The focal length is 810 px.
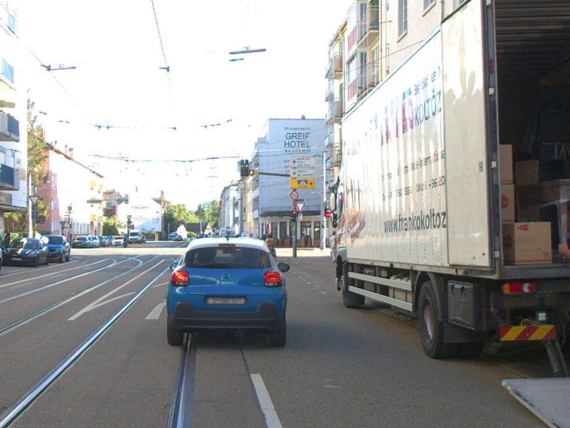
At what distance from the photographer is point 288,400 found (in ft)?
25.8

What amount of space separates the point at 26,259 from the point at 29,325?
2830 cm

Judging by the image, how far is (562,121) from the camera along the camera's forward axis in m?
11.8

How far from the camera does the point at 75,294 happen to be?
2157 centimetres

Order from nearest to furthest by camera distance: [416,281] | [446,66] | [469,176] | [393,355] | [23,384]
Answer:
[23,384] < [469,176] < [446,66] < [393,355] < [416,281]

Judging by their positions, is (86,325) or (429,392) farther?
(86,325)

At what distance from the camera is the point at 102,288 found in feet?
78.2

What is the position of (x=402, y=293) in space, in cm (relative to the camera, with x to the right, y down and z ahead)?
(188, 121, 1314)

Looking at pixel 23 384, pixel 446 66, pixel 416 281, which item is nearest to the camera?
pixel 23 384

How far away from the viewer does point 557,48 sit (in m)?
11.7

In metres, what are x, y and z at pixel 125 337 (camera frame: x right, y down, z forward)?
(-2.48, 1.82, 12.45)

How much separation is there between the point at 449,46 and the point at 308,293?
46.4ft

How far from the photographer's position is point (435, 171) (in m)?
10.5

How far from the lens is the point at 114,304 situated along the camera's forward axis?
18275 mm

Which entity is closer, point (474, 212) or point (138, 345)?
point (474, 212)

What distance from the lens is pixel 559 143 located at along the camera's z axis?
1145 centimetres

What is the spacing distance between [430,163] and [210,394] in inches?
176

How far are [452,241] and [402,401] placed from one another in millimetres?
2140

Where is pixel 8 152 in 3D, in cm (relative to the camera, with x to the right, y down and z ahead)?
(-1754, -372, 5075)

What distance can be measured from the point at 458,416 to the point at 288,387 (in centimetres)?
187

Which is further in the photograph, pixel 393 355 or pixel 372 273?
pixel 372 273

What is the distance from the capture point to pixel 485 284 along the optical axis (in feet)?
29.7

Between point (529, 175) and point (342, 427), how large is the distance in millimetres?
5549
